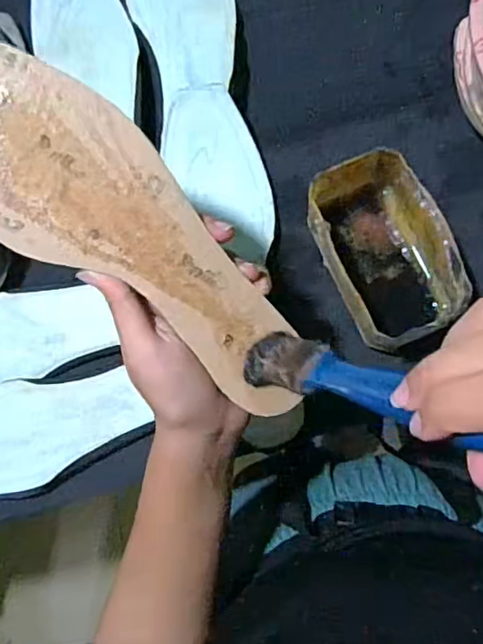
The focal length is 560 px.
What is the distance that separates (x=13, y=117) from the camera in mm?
258

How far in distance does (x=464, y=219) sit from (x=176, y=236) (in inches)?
10.02

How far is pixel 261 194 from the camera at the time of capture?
440 millimetres

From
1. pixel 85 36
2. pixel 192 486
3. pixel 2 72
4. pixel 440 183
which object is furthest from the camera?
pixel 85 36

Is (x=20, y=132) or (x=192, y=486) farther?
(x=192, y=486)

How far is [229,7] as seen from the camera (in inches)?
18.77

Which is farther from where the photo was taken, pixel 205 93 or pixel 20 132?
pixel 205 93

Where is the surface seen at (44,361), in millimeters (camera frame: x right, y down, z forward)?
(-157, 32, 442)

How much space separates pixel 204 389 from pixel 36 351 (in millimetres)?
212

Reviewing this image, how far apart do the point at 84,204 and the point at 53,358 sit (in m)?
0.207

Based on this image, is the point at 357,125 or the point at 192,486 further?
the point at 357,125

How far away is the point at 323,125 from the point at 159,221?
24.2cm

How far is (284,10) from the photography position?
0.489 m

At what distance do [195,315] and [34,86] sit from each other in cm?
13.1

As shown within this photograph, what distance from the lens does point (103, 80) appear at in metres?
0.472

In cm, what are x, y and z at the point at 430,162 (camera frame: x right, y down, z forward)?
(14.6, -12.3, 43.4)

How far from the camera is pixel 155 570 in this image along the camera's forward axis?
1.095 feet

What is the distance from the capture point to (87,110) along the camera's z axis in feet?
0.874

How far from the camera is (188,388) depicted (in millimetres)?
283

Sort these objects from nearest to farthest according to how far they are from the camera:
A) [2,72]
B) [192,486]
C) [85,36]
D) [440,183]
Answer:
[2,72], [192,486], [440,183], [85,36]

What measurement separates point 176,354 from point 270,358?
0.047 metres

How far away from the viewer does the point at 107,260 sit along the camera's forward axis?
276 mm

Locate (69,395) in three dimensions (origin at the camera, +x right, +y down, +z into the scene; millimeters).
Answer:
(-135, 57, 434)
